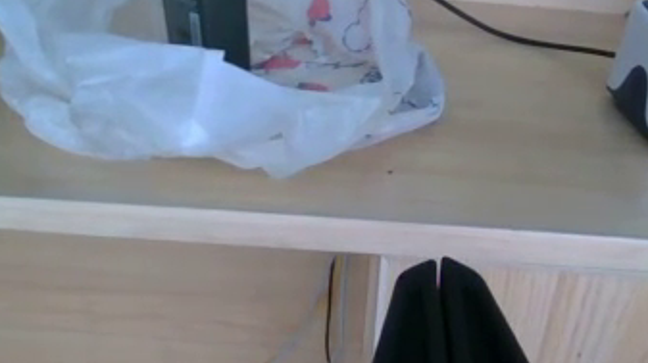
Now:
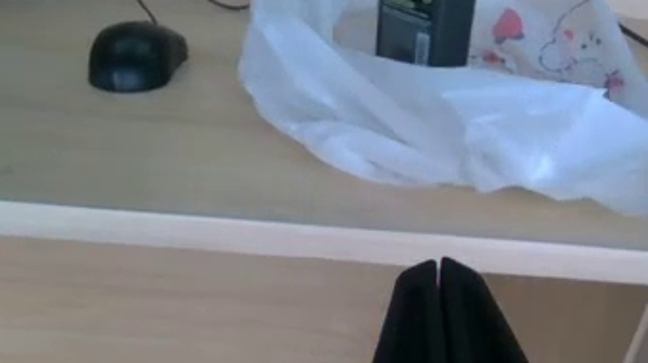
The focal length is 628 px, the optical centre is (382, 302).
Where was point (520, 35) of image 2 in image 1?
[328, 17]
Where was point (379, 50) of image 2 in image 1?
[166, 32]
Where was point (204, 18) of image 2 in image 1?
hidden
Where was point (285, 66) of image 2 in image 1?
[14, 42]
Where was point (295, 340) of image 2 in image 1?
[198, 335]
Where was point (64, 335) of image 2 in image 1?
out of view
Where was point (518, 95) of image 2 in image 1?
[137, 56]
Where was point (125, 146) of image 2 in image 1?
out of view
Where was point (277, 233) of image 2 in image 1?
out of view
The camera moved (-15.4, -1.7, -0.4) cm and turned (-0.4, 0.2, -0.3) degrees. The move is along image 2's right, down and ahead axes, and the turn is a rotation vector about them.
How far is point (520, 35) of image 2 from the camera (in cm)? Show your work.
Same point in image 1: (328, 17)
Lens distortion: small
Without the rotation = (328, 17) rotated by (0.4, -0.2, 0.3) degrees = (327, 11)
Parallax in x = 327 - 520 = -193 px
Pixels from centre = 327 - 382 = -55 px
Depth = (focal length * move right - pixels from centre * move ahead) / parallax = (628 * (-15.4) - (-55) * (-0.4)) / (-193) = (-9671.2 - 22) / (-193) = -9693.2 / (-193) = 50.2 cm
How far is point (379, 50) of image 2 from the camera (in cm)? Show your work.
Same point in image 1: (166, 32)
Lens distortion: small
Without the rotation = (166, 32) rotated by (0.4, -0.2, 0.3) degrees = (164, 25)
Parallax in x = 164 - 379 = -215 px
Pixels from centre = 164 - 382 = -218 px
Depth = (focal length * move right - pixels from centre * move ahead) / parallax = (628 * (-15.4) - (-218) * (-0.4)) / (-215) = (-9671.2 - 87.2) / (-215) = -9758.4 / (-215) = 45.4 cm
